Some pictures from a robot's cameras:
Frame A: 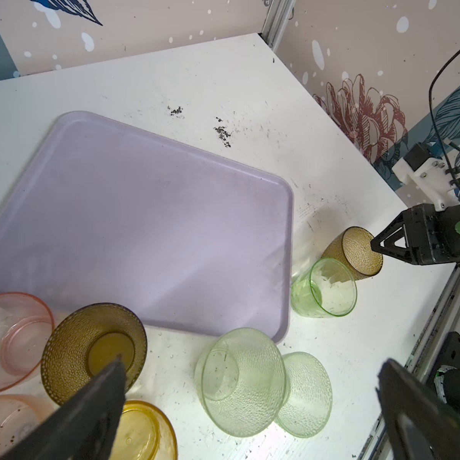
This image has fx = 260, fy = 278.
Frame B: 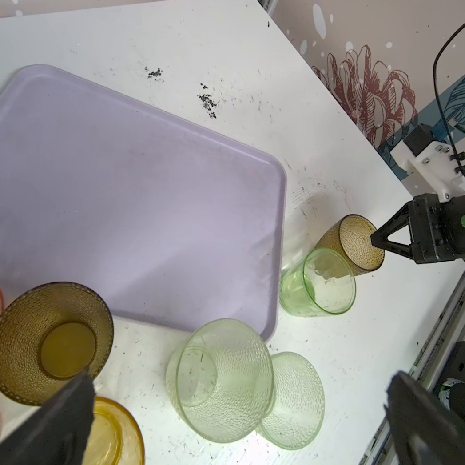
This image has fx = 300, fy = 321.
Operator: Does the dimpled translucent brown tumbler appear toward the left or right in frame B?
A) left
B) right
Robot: B
